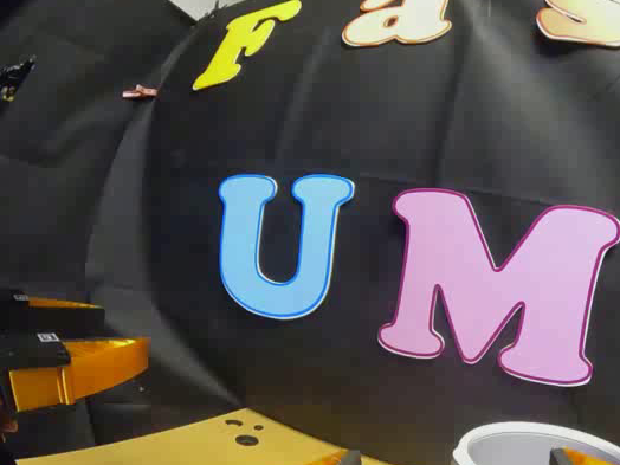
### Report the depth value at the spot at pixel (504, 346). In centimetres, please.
46.4 centimetres.

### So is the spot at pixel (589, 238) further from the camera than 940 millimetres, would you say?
no

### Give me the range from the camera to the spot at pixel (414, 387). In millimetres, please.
The spot at pixel (414, 387) sits about 554 millimetres away.

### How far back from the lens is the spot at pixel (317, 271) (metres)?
The camera is 0.650 metres from the spot at pixel (317, 271).

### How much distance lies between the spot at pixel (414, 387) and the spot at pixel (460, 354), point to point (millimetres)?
About 112 millimetres, straight-line.

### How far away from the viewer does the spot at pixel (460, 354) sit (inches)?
Estimated at 19.8 inches.

